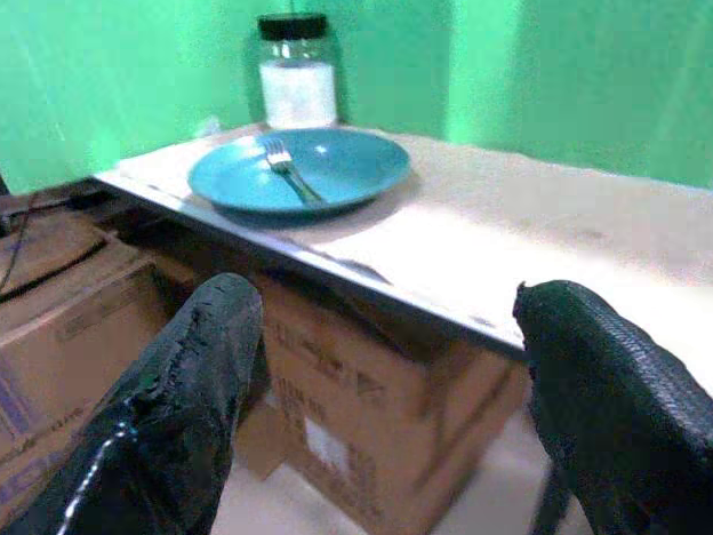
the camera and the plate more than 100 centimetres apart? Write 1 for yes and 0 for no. 0
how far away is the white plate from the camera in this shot I don't see the white plate anywhere in the frame.
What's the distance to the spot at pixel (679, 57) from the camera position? The camera is separated from the spot at pixel (679, 57) by 41.5 centimetres.
